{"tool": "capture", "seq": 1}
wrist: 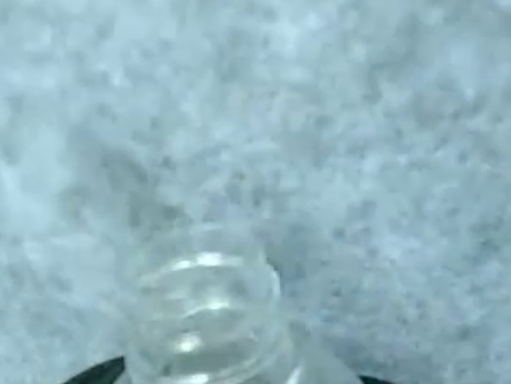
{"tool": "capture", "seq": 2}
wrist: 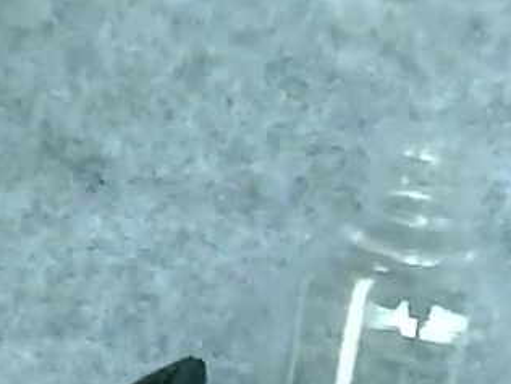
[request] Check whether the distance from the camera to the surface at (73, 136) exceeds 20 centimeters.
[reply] No.
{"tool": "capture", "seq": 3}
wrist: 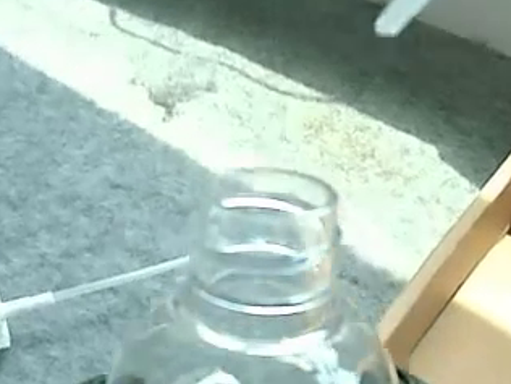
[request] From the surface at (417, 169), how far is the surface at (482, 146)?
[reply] 4.2 centimeters.
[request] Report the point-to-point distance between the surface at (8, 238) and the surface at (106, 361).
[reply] 7.2 centimeters.
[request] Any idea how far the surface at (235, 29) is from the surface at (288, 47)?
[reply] 3.4 centimeters.
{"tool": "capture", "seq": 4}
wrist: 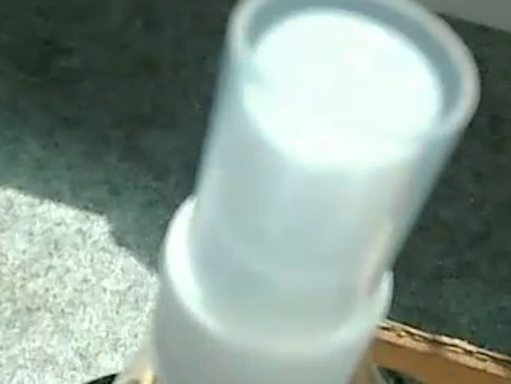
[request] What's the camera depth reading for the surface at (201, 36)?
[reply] 25.4 centimeters.
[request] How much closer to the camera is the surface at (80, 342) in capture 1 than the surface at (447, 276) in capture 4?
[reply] 7.5 centimeters.
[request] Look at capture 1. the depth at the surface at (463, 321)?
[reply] 11.9 centimeters.
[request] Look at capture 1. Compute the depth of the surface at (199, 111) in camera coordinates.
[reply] 10.4 centimeters.
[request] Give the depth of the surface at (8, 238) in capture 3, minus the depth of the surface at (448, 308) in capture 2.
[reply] 14.5 centimeters.
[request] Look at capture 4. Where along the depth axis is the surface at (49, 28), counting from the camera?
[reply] 25.6 centimeters.
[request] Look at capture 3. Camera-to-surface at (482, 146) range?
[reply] 36.0 centimeters.
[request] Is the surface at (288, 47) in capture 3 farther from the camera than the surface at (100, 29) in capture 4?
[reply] Yes.
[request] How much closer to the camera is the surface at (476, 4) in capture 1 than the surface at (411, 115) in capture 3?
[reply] 28.2 centimeters.
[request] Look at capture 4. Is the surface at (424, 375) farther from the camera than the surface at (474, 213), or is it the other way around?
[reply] The surface at (474, 213).
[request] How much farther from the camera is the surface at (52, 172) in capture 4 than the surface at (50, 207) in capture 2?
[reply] 9.1 centimeters.
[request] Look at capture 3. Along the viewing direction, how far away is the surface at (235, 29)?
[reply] 42.6 centimeters.
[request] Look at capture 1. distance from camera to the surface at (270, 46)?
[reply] 9.9 centimeters.
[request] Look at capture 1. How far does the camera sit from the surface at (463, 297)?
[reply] 11.6 centimeters.
